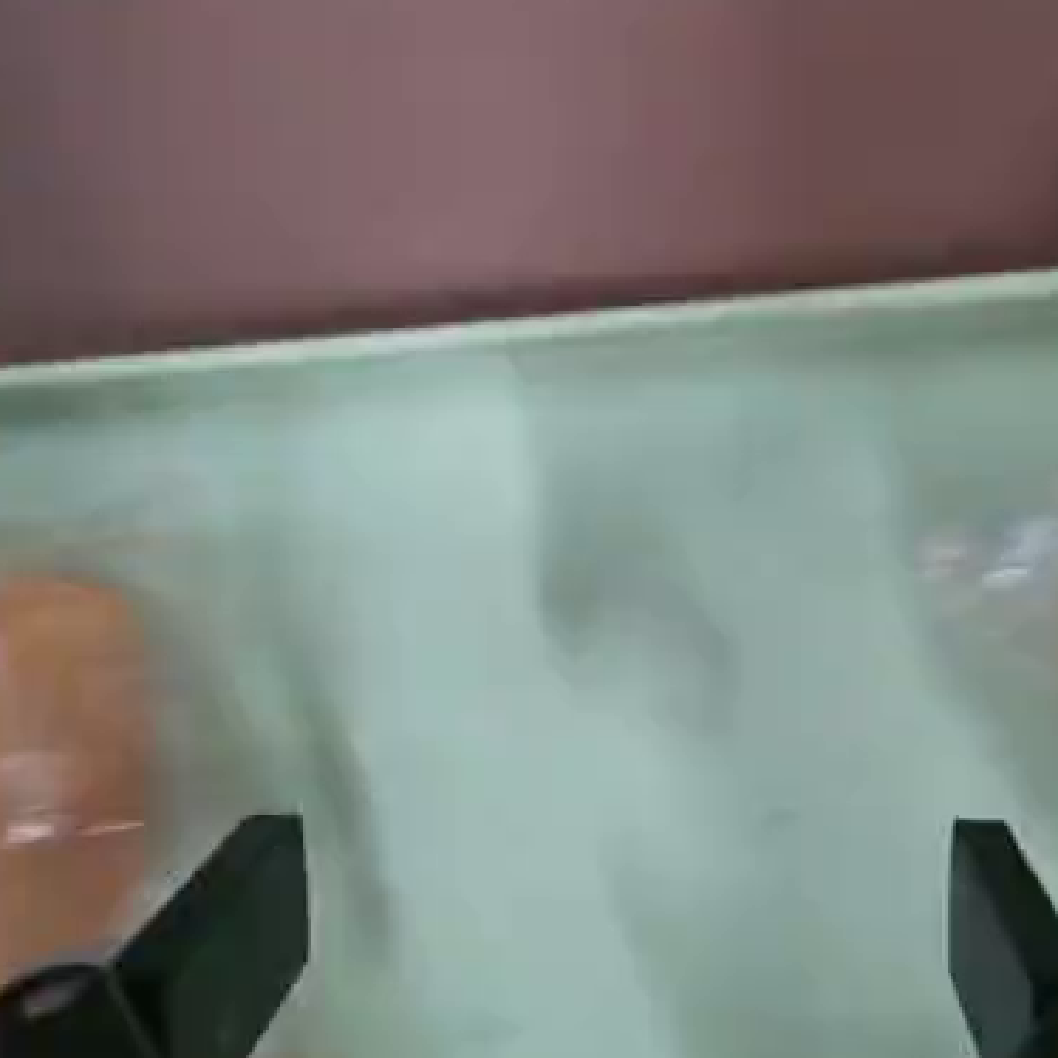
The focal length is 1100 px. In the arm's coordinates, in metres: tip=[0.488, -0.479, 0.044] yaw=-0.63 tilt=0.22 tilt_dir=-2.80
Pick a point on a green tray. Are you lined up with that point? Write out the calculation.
Green tray: at (553, 603)
Where the gripper would land: (681, 685)
Error right in the picture ≈ -0.023 m
Error up in the picture ≈ 0.015 m
Picture right, in the arm's axes = (cos(yaw), sin(yaw)) = (cos(-0.63), sin(-0.63)) = (0.808, -0.589)
Picture up, in the arm's axes = (-sin(yaw), cos(yaw)) = (0.589, 0.808)
Move = error right · picture right + error up · picture up = -0.023 · (0.808, -0.589) + 0.015 · (0.589, 0.808) = (-0.010, 0.026) m
Target = tip + move = (0.488, -0.479) + (-0.010, 0.026) = (0.478, -0.453) m
Distance to move = √((-0.010)² + 0.026²) = 0.028 m
Lined up (within 0.02 m)? 0.028 ≥ 0.02, so no
